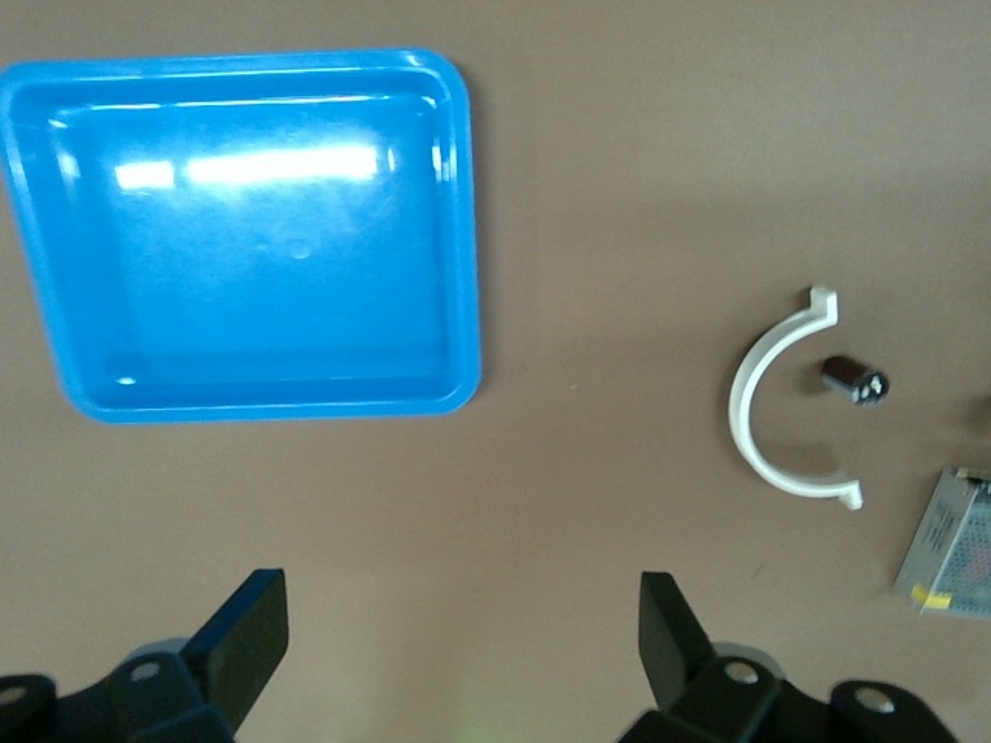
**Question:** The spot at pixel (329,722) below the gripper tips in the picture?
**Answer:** Yes.

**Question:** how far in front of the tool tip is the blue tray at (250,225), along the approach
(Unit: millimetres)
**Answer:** 313mm.

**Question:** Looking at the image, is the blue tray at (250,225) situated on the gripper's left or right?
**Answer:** Left.

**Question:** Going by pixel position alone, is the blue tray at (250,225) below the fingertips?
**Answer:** No.

